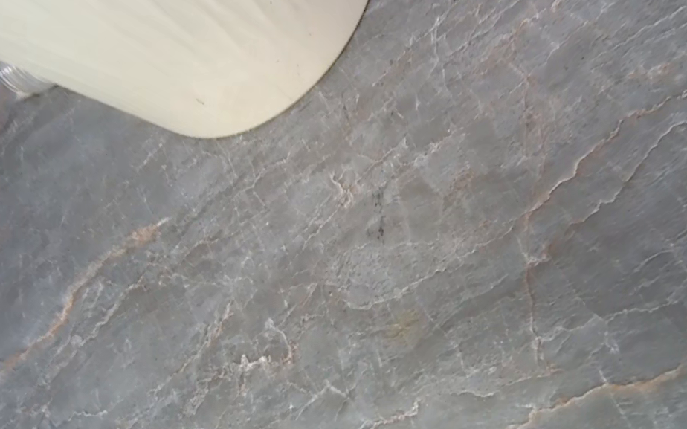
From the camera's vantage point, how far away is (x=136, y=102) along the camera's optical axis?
30.5 centimetres

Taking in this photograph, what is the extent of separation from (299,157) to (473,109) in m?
0.112

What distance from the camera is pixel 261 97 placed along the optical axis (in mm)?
313

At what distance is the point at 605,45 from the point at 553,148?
0.056 metres

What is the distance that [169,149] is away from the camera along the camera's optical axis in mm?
381

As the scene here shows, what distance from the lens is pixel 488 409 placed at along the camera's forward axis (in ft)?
0.744

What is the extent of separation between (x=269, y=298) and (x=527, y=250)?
0.154 m

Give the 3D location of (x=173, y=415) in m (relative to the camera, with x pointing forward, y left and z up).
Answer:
(0.324, 0.099, -0.114)

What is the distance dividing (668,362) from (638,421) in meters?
0.027

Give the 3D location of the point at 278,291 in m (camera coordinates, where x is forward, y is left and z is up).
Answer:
(0.305, 0.035, -0.042)

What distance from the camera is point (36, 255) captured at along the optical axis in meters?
0.430

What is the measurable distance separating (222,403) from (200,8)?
7.89 inches

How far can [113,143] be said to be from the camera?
1.360 ft

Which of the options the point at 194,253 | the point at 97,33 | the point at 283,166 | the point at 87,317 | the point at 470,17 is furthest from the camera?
the point at 87,317

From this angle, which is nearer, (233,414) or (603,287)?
(603,287)

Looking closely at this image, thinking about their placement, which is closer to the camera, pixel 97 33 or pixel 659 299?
pixel 659 299

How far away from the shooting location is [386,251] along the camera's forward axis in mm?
274

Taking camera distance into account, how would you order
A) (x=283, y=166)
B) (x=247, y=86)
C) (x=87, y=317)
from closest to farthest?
(x=247, y=86) < (x=283, y=166) < (x=87, y=317)

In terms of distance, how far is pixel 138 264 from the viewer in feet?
1.214

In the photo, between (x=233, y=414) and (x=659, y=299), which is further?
(x=233, y=414)

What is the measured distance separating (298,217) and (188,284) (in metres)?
0.088

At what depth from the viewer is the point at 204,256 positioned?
341 mm

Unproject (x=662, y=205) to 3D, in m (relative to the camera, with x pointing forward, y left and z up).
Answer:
(0.206, -0.146, 0.004)
